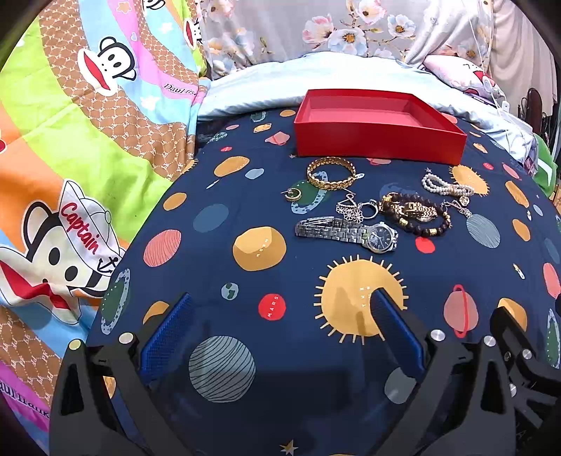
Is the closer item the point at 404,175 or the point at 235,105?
the point at 404,175

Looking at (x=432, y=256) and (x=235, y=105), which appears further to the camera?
(x=235, y=105)

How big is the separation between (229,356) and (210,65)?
4.123 ft

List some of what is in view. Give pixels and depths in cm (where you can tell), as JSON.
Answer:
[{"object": "gold chain bracelet", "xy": [331, 173]}, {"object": "empty red box", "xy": [379, 140], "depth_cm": 23.3}, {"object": "cartoon monkey quilt", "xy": [70, 158]}, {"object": "small gold hoop earring", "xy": [293, 194]}, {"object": "pearl strand", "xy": [447, 187]}, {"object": "silver watch", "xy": [346, 233], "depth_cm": 17.5}]

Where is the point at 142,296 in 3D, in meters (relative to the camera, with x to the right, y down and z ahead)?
(-0.126, 0.062, 0.161)

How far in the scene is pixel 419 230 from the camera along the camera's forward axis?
0.16 metres

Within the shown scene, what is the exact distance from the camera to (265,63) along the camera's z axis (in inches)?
36.14

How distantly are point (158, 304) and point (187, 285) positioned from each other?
0.03 m

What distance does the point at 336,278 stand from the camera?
0.15 m

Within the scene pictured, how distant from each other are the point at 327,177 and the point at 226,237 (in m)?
0.13

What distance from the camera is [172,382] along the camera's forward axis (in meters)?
0.11

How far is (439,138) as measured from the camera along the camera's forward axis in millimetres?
203

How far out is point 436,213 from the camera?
177 mm

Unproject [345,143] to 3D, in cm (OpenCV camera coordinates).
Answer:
(8.2, -10.6, 24.8)

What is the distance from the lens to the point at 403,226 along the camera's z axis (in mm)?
170

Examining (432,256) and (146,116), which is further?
(146,116)

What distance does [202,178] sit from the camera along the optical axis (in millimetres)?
284

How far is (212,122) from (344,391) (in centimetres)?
55.4
